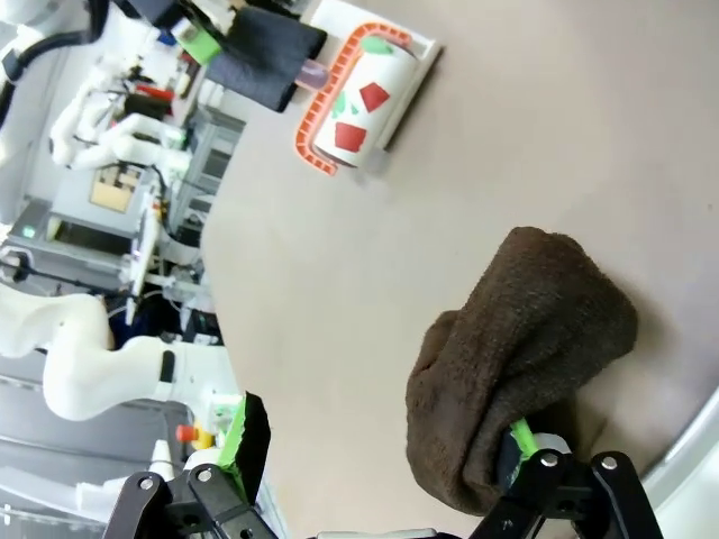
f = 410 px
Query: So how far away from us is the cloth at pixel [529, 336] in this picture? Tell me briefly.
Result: The cloth at pixel [529, 336] lies at roughly 13.3 cm from the camera.
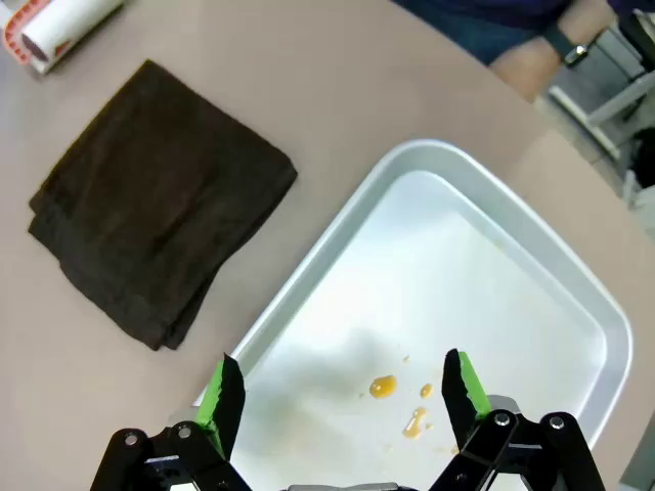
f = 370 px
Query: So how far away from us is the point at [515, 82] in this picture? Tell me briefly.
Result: The point at [515, 82] lies at roughly 36.9 cm from the camera.
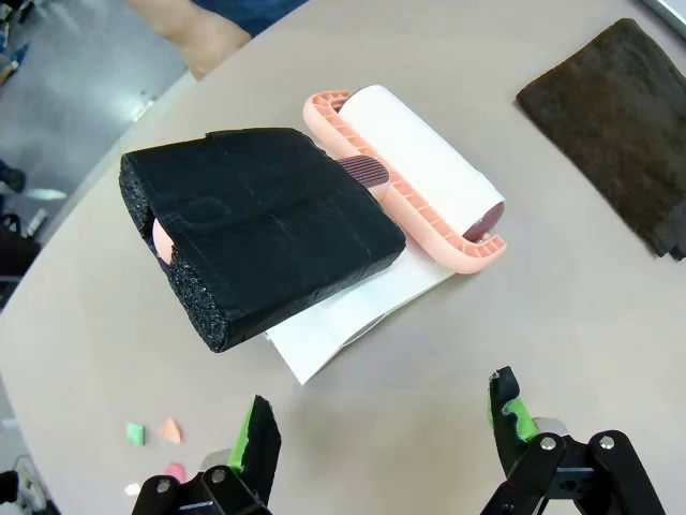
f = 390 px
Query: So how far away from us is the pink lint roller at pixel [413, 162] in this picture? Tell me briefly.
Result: The pink lint roller at pixel [413, 162] lies at roughly 19.5 cm from the camera.
